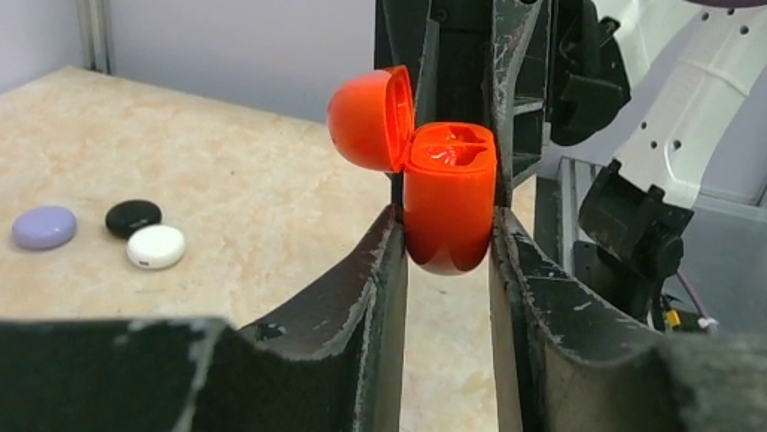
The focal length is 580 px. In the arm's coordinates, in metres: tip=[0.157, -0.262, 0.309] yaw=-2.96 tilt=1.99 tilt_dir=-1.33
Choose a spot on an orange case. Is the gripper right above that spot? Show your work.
Orange case: pixel (444, 160)
Spot straight below the gripper: below the picture
Error right in the picture ~ -0.004 m
Error up in the picture ~ -0.008 m (as if seen from straight overhead; perspective puts the point's pixel above the landing spot)
Picture right, in the arm's axes = (cos(yaw), sin(yaw)) = (cos(-2.96), sin(-2.96)) = (-0.984, -0.181)
Picture up, in the arm's axes = (-sin(yaw), cos(yaw)) = (0.181, -0.984)
Move = error right * picture right + error up * picture up = -0.004 * (-0.984, -0.181) + (-0.008) * (0.181, -0.984) = (0.002, 0.009) m
Goal = tip + move = (0.157, -0.262) + (0.002, 0.009) = (0.159, -0.253) m
Length of the move = sqrt(0.002**2 + 0.009**2) = 0.009 m
Lined up (within 0.02 m)? 0.009 < 0.02, so yes
